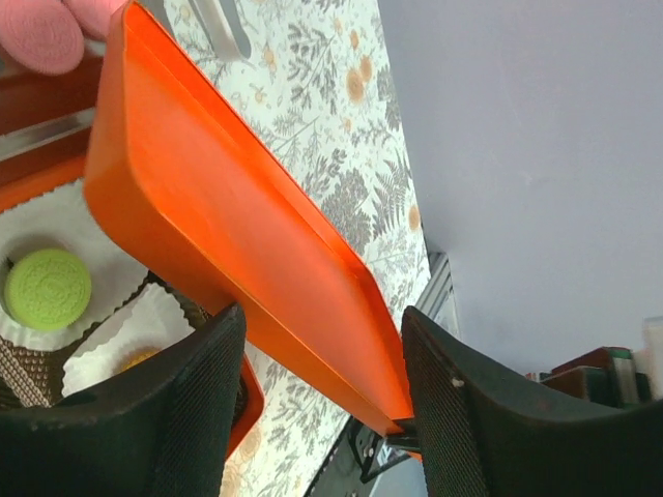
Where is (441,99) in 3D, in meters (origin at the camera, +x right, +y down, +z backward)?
(0.168, -0.226, -0.679)

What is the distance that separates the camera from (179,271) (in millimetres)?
136

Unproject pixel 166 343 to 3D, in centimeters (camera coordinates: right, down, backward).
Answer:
(-11.7, 6.7, -31.3)

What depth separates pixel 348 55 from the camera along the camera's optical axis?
0.53 m

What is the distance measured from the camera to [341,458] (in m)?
0.52

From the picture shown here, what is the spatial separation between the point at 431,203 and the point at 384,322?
0.43 metres

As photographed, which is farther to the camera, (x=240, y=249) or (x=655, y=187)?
(x=655, y=187)

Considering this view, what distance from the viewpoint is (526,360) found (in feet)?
2.80

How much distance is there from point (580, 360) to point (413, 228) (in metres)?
0.51

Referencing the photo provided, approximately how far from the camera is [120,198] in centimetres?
11.7

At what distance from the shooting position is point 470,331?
882mm

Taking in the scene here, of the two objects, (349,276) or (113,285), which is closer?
(113,285)

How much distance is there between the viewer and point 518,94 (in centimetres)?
62.5

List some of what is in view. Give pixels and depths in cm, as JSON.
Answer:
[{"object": "green cookie", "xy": [47, 289], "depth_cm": 23.3}, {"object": "lid", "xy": [231, 228], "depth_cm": 20.8}]

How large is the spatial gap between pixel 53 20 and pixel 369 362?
10.91 inches

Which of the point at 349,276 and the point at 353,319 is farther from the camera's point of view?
the point at 349,276

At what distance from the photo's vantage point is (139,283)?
29.4 centimetres

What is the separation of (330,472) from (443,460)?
0.46 metres
